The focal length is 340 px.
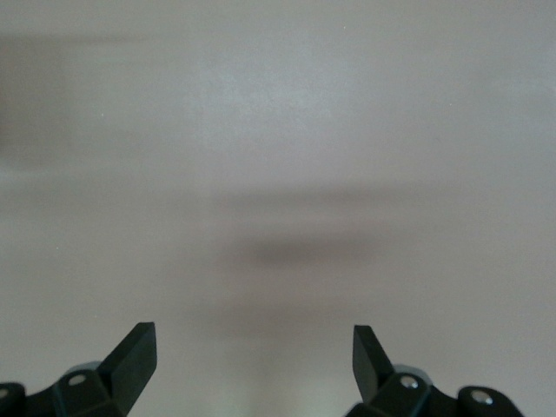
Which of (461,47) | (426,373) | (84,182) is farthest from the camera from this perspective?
(426,373)

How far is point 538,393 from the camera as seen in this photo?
614mm

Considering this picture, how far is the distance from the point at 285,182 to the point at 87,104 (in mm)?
340

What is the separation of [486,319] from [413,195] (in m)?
0.264

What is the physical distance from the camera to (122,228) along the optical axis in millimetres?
570

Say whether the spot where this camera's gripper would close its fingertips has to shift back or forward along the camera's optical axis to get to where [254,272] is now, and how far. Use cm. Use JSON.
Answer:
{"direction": "forward", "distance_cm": 41.5}

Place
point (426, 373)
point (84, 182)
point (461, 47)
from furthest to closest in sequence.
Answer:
point (426, 373), point (84, 182), point (461, 47)

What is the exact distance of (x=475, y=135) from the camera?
52.8 centimetres

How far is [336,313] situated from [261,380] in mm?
193

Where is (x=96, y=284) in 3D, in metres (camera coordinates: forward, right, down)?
(0.590, -0.324, 0.132)

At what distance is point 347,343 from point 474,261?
0.262m

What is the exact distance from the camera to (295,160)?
21.31 inches

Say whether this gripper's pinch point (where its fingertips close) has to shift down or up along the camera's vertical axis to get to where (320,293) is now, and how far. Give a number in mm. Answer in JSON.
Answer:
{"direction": "down", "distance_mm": 85}

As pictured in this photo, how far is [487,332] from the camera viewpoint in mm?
592

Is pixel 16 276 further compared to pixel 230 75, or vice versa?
pixel 16 276

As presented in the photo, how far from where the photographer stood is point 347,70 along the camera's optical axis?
0.513 metres

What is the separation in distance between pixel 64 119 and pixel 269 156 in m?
0.336

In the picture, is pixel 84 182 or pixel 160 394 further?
pixel 160 394

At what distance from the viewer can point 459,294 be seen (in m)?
0.580

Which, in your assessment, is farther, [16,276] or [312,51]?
[16,276]

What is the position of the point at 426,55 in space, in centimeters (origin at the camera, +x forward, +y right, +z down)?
(50.7, 22.2, -23.5)

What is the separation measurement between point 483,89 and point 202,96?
43.5cm

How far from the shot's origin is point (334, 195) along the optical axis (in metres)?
0.551

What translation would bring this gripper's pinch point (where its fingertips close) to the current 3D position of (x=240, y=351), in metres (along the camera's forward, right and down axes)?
(0.446, -0.062, 0.198)

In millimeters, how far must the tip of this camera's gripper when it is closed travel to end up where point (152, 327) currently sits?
49

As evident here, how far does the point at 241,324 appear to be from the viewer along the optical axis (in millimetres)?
599

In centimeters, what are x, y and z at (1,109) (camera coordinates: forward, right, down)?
(53.6, -44.8, -16.1)
